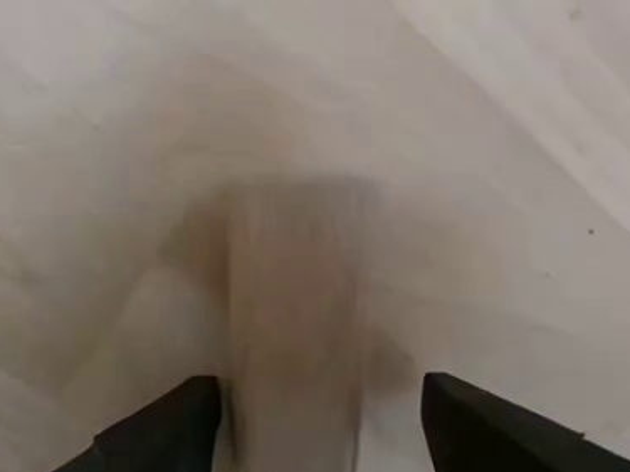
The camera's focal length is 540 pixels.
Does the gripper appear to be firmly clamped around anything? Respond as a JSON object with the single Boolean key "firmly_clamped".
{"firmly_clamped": false}

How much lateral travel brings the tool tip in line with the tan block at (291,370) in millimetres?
6 mm to the left, approximately.

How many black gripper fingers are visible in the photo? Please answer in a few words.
Two gripper fingers

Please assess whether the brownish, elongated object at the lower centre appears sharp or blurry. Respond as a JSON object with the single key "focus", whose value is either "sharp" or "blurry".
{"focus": "blurry"}

